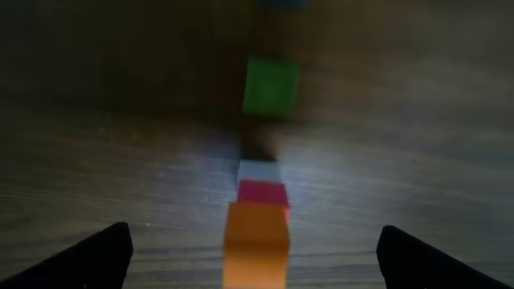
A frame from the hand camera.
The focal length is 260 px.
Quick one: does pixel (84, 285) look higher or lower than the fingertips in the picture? lower
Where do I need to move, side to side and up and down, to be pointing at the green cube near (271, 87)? 6 millimetres to the right, 43 millimetres up
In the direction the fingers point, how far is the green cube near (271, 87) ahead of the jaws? ~60 millimetres
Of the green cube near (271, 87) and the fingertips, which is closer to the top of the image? the green cube near (271, 87)
